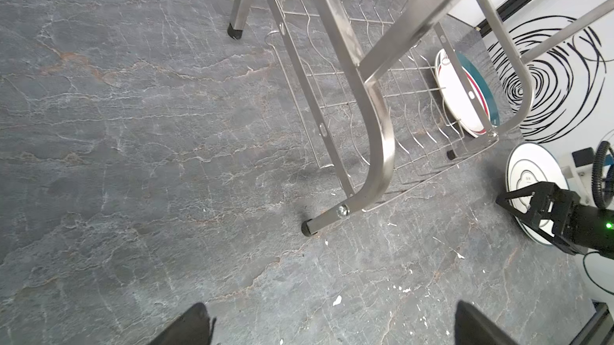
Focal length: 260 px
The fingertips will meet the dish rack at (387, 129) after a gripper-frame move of 0.035 m to the right, 0.032 m up and 0.094 m forward.
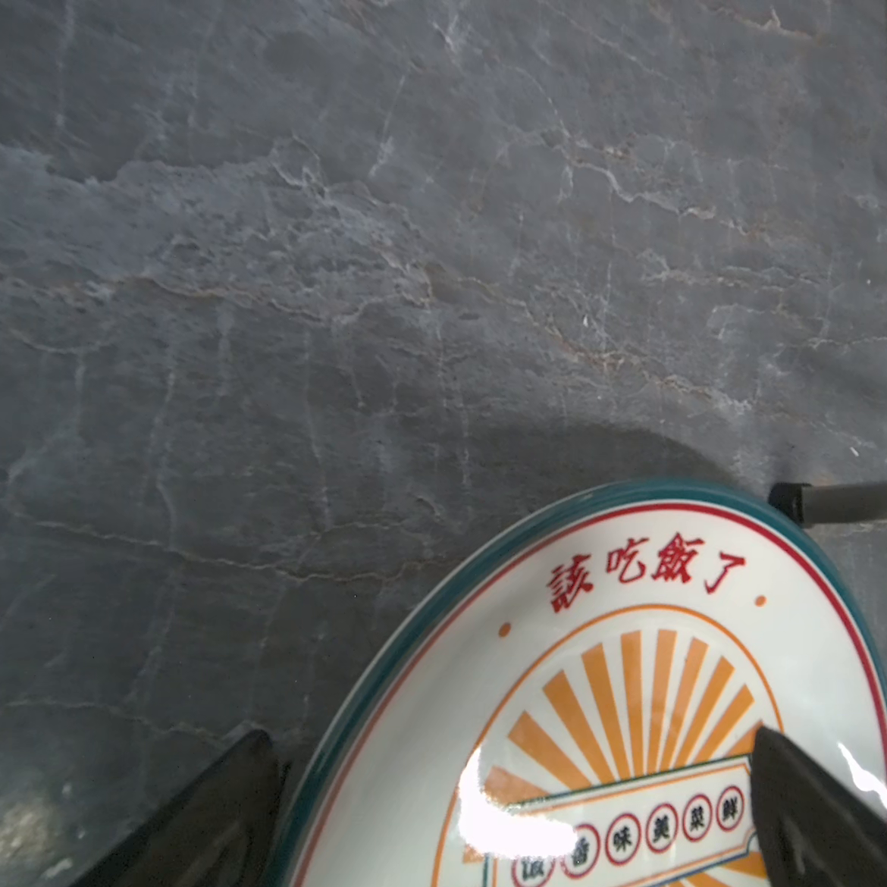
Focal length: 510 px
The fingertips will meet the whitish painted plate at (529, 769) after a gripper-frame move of 0.004 m to the right, 0.031 m down and 0.019 m forward.
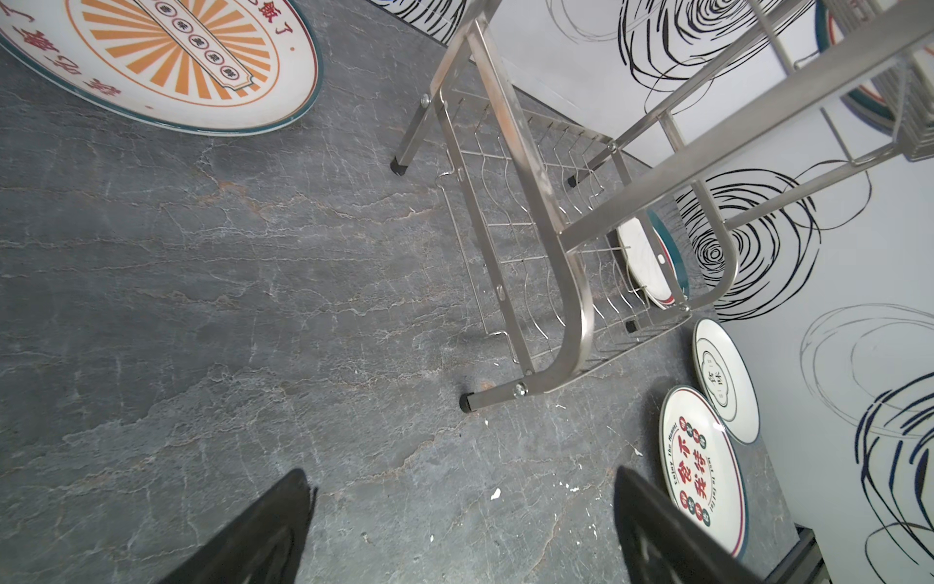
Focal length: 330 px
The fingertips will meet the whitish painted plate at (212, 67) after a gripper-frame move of 0.197 m to the left, 0.123 m up and 0.250 m forward.
